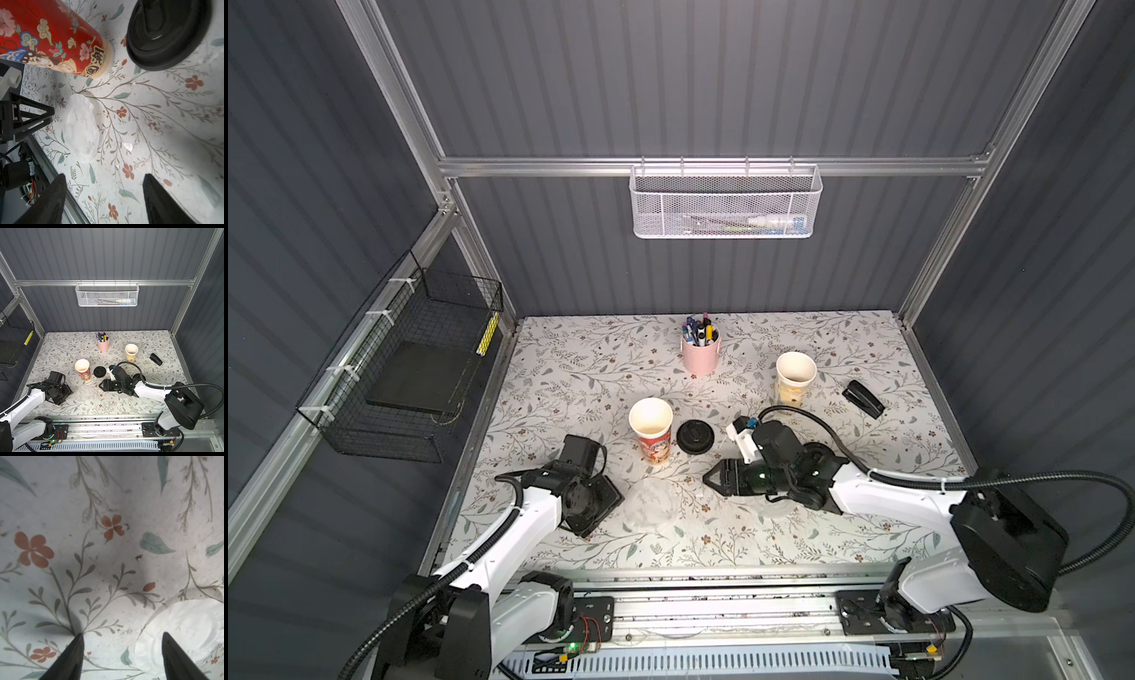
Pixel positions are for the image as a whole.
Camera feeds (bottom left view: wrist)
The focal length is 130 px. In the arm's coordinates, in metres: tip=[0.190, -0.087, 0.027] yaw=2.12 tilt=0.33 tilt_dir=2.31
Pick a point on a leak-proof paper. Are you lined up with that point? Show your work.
Leak-proof paper: pixel (185, 630)
Spot straight below the gripper: (116, 624)
Gap right in the picture ≈ 0.080 m
Gap up in the picture ≈ -0.034 m
Picture right, in the arm's axes = (cos(yaw), sin(yaw)) = (cos(2.12), sin(2.12)) = (-0.522, 0.853)
Picture up, in the arm's axes = (-sin(yaw), cos(yaw)) = (-0.853, -0.522)
Move = gap right × picture right + gap up × picture up = 0.080 × (-0.522, 0.853) + (-0.034) × (-0.853, -0.522) = (-0.013, 0.086) m
Goal = tip + move = (0.190, -0.087) + (-0.013, 0.086) = (0.177, -0.001) m
Distance to move = √((-0.013)² + 0.086²) = 0.087 m
Lined up (within 0.02 m)? 0.087 ≥ 0.02, so no
